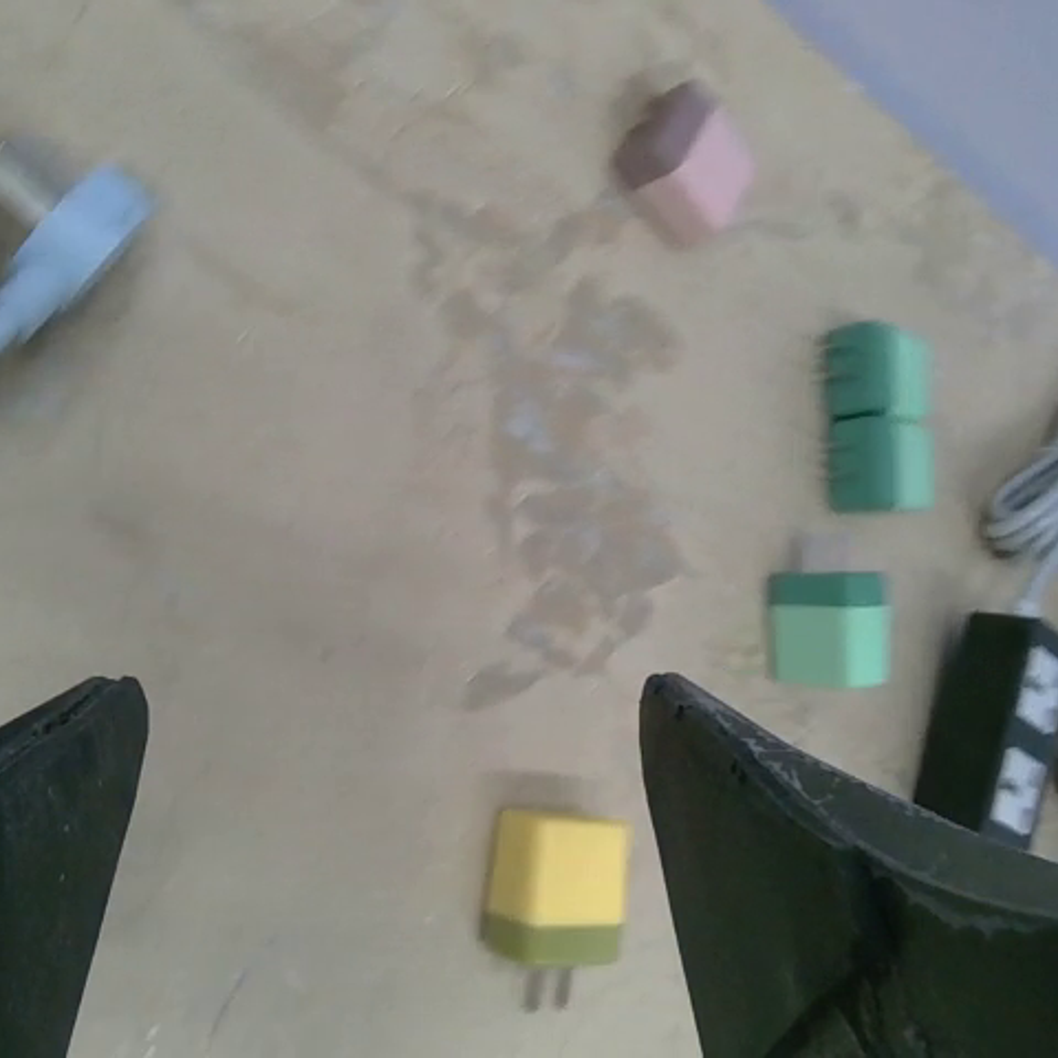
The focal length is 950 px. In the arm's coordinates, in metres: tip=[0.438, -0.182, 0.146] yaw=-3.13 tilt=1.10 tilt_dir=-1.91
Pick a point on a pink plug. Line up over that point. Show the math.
Pink plug: at (686, 164)
Going straight down, the gripper lands at: (136, 694)
Gap right in the picture ≈ 0.177 m
Gap up in the picture ≈ 0.193 m
Picture right, in the arm's axes = (cos(yaw), sin(yaw)) = (cos(-3.13), sin(-3.13)) = (-1.000, -0.012)
Picture up, in the arm's axes = (-sin(yaw), cos(yaw)) = (0.012, -1.000)
Move = gap right × picture right + gap up × picture up = 0.177 × (-1.000, -0.012) + 0.193 × (0.012, -1.000) = (-0.175, -0.195) m
Goal = tip + move = (0.438, -0.182) + (-0.175, -0.195) = (0.263, -0.377) m
Distance to move = √((-0.175)² + (-0.195)²) = 0.262 m
Lined up before the move (within 0.02 m)? 0.262 ≥ 0.02, so no
